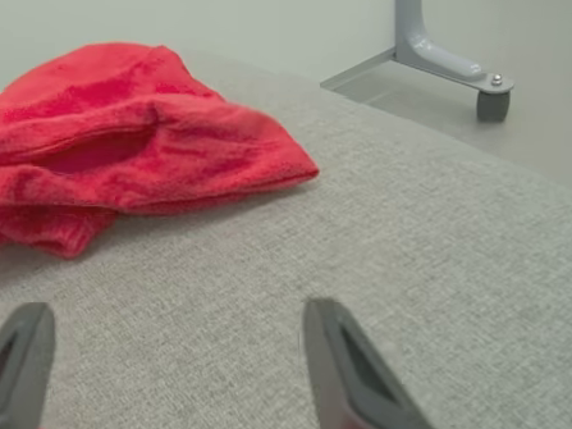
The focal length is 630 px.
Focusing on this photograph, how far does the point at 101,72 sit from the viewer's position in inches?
12.20

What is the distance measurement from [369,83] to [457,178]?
851 millimetres

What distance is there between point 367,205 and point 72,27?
23.20 inches

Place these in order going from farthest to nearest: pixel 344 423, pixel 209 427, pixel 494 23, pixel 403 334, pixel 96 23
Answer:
pixel 494 23 → pixel 96 23 → pixel 403 334 → pixel 209 427 → pixel 344 423

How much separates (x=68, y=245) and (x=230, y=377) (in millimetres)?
87

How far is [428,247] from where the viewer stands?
0.789ft

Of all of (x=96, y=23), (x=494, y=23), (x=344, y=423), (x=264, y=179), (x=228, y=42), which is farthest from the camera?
(x=494, y=23)

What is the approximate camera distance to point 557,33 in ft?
4.266

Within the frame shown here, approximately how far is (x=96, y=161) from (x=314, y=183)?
0.094 metres

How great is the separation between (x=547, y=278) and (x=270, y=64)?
758mm

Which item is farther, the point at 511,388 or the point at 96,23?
the point at 96,23

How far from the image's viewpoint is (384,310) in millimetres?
215

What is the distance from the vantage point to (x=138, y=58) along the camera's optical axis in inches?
12.61

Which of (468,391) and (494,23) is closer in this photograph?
(468,391)

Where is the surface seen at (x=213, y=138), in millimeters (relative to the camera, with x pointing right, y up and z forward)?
(-29, 29, 247)

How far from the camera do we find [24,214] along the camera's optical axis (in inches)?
9.13

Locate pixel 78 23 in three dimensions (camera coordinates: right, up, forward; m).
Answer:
(-0.244, 0.227, 0.734)

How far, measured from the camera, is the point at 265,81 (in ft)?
1.199

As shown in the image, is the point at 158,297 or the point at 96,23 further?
the point at 96,23

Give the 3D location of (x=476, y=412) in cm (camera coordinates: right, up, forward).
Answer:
(5.2, -5.5, 18.4)

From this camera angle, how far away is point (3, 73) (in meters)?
0.698

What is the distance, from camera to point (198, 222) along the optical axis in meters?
0.257
